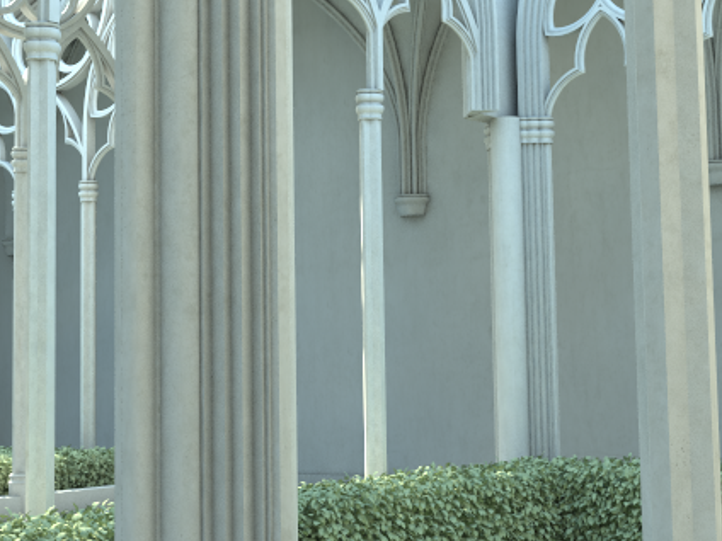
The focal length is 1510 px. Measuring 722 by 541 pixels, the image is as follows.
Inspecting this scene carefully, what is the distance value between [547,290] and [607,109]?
5.18 meters

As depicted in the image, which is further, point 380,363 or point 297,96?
point 297,96

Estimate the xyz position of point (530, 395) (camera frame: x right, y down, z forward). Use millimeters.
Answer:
(1566, 1154, 13912)

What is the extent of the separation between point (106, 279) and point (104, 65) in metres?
8.39

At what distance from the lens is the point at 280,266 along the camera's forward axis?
453 cm

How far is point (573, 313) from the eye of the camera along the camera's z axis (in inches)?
736

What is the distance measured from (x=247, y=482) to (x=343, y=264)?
16.7m

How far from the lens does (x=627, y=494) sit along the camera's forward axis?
12.3 m

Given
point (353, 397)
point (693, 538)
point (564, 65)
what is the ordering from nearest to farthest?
point (693, 538) < point (564, 65) < point (353, 397)

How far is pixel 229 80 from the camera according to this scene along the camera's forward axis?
4580 millimetres

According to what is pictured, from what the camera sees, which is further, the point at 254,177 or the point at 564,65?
the point at 564,65

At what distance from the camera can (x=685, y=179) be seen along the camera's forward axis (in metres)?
3.62

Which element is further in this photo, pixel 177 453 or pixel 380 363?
pixel 380 363

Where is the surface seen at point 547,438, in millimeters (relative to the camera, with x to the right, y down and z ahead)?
(1719, 1543, 13879)

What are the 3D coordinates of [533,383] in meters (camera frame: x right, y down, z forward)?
(1.60, 1.05, 13.93)

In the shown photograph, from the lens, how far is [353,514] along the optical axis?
35.1 feet

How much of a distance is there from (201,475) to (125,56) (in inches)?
49.8

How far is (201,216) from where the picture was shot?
4.55 meters

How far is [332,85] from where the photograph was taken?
2148 cm

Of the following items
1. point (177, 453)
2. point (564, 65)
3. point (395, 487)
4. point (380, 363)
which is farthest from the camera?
point (564, 65)

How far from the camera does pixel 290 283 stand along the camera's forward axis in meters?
4.87

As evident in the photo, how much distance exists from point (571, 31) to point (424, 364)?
23.9 feet

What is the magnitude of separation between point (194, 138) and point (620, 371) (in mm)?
14233
